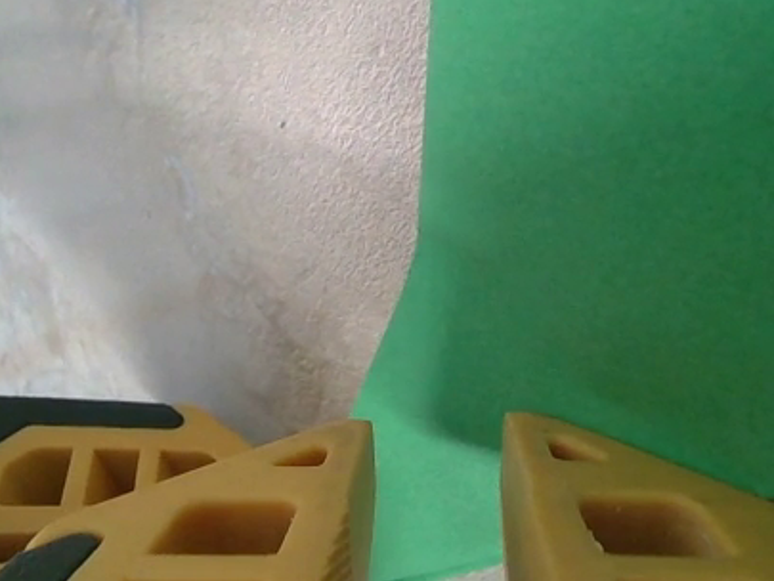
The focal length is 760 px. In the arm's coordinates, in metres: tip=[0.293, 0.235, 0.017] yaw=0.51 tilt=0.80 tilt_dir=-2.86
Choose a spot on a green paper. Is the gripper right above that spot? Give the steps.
Green paper: pixel (736, 192)
Going straight down, the gripper lands at: (473, 431)
Gap right in the image: about 0.031 m
Gap up in the image: about 0.040 m
Image right, in the arm's axes = (cos(yaw), sin(yaw)) = (cos(0.51), sin(0.51)) = (0.873, 0.488)
Image up, in the arm's axes = (-sin(yaw), cos(yaw)) = (-0.488, 0.873)
Move = gap right * image right + gap up * image up = 0.031 * (0.873, 0.488) + 0.040 * (-0.488, 0.873) = (0.008, 0.050) m
New position = tip + move = (0.293, 0.235) + (0.008, 0.050) = (0.301, 0.285) m
Length of the move = sqrt(0.008^2 + 0.050^2) = 0.051 m
Lined up (within 0.02 m)? 0.051 >= 0.02, so no
